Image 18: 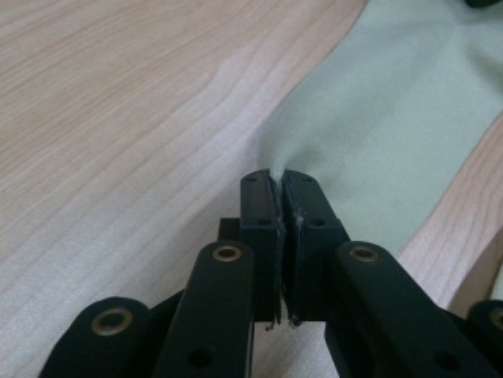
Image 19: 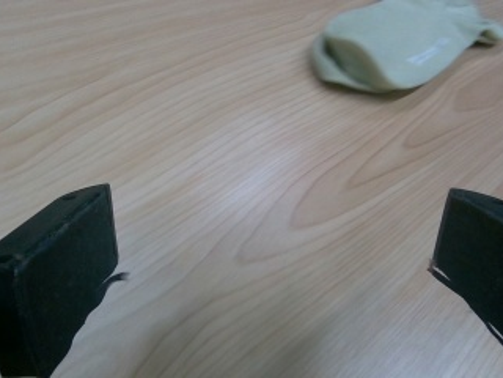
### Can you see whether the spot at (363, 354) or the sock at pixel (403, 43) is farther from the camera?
sock at pixel (403, 43)

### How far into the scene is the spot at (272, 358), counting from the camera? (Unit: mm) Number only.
117

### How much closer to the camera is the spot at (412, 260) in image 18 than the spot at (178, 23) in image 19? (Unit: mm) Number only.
114

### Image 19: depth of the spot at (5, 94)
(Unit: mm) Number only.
172

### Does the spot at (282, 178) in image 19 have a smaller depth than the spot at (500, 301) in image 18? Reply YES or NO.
NO

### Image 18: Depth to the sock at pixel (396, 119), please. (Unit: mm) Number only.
128

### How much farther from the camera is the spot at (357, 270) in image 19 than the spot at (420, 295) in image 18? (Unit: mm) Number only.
81

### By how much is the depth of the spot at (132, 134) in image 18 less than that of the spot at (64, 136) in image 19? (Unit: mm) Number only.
32

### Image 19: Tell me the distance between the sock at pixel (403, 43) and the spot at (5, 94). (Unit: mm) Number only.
250

